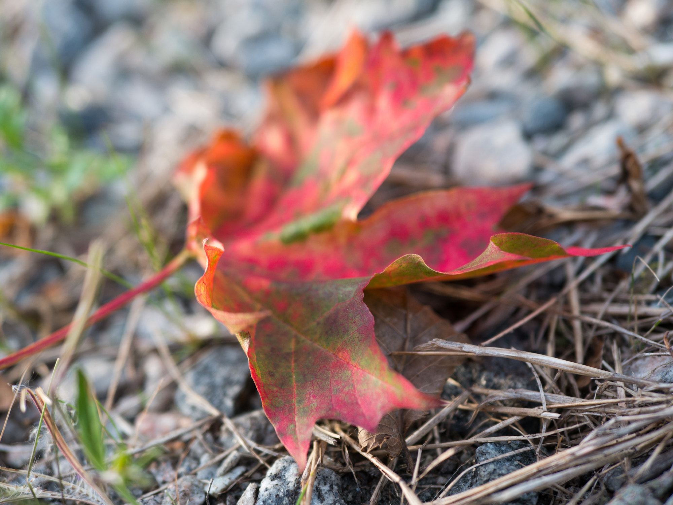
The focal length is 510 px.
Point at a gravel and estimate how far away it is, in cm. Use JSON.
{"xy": [217, 381], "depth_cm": 10.4}
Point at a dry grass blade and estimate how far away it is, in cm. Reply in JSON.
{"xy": [82, 306], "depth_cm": 11.7}
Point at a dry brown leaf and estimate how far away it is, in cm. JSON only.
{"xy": [417, 369], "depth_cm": 8.7}
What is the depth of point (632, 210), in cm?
10.7
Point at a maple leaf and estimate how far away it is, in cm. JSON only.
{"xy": [320, 235], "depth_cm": 10.3}
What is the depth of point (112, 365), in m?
0.117
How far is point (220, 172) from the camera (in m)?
0.121
